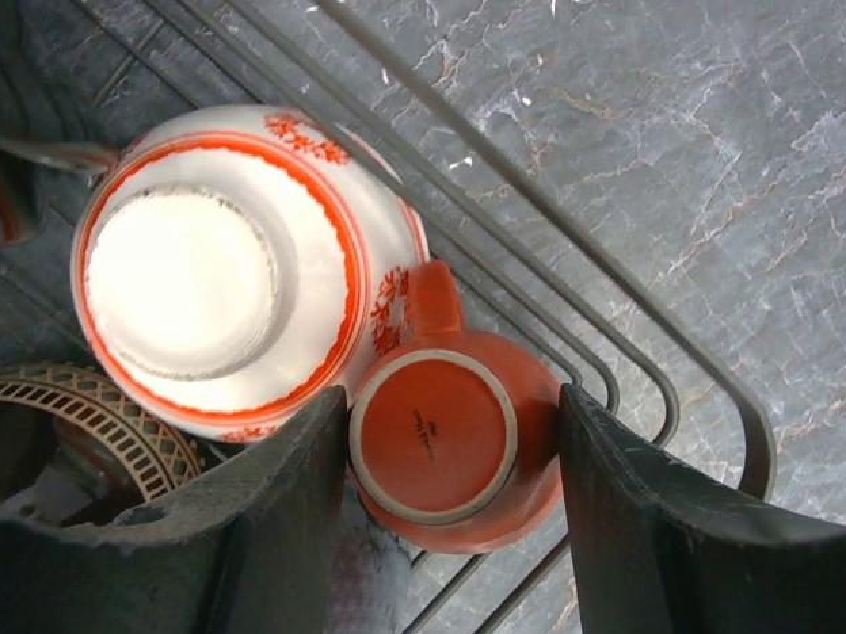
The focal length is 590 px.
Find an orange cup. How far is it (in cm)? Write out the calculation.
Pixel: (454, 407)
Opposite edges: (416, 544), (504, 339)
Apparent span = √((504 − 416)² + (544 − 339)²) = 223 px
Physical span ≈ 5.1 cm
Distance = focal length × physical span / apparent span = 590 × 5.1 / 223 = 13.5 cm
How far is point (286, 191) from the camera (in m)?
0.155
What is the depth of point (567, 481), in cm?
13.5
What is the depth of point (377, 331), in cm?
16.5
